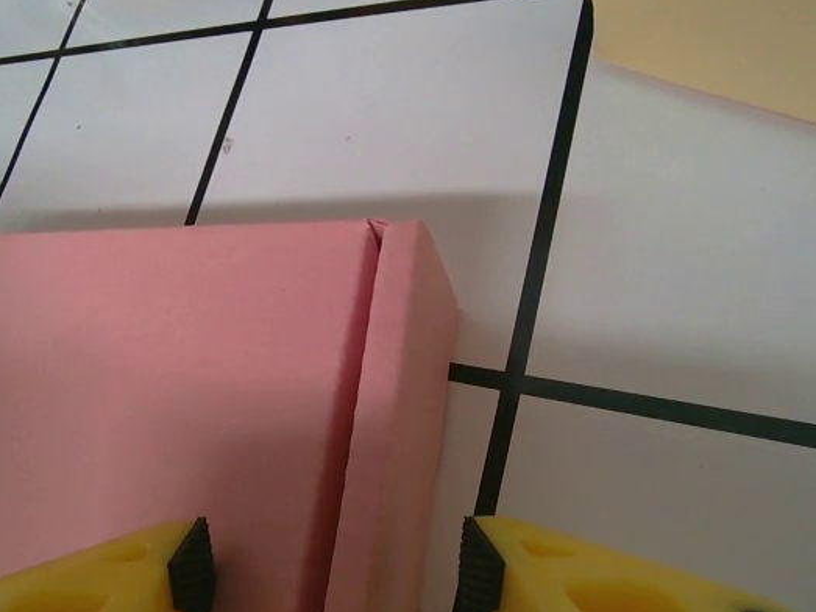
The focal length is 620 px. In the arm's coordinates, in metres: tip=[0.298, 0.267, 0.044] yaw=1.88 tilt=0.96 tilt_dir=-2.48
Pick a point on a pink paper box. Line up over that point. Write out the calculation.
Pink paper box: pixel (44, 395)
Spot straight below the gripper: (336, 552)
Error right in the image ≈ -0.063 m
Error up in the image ≈ 0.032 m
Image right, in the arm's axes = (cos(yaw), sin(yaw)) = (cos(1.88), sin(1.88)) = (-0.304, 0.953)
Image up, in the arm's axes = (-sin(yaw), cos(yaw)) = (-0.953, -0.304)
Move = error right * image right + error up * image up = -0.063 * (-0.304, 0.953) + 0.032 * (-0.953, -0.304) = (-0.011, -0.070) m
New position = tip + move = (0.298, 0.267) + (-0.011, -0.070) = (0.287, 0.197) m
Distance to move = sqrt((-0.011)^2 + (-0.070)^2) = 0.071 m
Lined up to begin with (within 0.02 m)? 0.071 >= 0.02, so no
